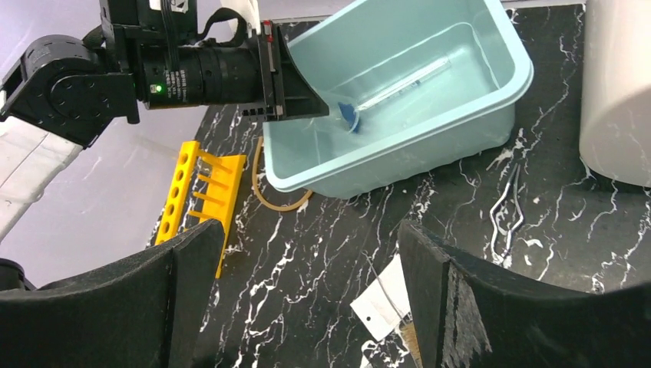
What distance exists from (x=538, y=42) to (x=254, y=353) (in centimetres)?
59.1

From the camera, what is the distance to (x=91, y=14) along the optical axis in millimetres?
619

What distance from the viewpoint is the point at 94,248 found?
73.0 centimetres

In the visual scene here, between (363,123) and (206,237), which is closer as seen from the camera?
(206,237)

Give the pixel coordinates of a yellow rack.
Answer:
[196,195]

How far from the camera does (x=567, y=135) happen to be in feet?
1.221

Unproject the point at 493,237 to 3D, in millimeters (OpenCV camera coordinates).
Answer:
(192, 57, 381)

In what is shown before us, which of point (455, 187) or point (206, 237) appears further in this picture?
point (455, 187)

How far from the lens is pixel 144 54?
277 millimetres

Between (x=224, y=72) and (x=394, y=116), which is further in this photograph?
(x=394, y=116)

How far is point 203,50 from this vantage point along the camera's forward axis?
1.016 feet

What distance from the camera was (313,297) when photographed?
48.4cm

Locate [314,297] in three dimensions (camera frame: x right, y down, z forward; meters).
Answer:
(-0.017, 0.160, 0.483)

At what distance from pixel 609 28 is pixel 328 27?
296mm

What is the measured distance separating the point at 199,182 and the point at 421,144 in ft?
1.715

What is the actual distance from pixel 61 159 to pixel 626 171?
474 mm

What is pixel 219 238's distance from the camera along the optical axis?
14.6 cm

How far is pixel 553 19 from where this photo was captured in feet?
1.372
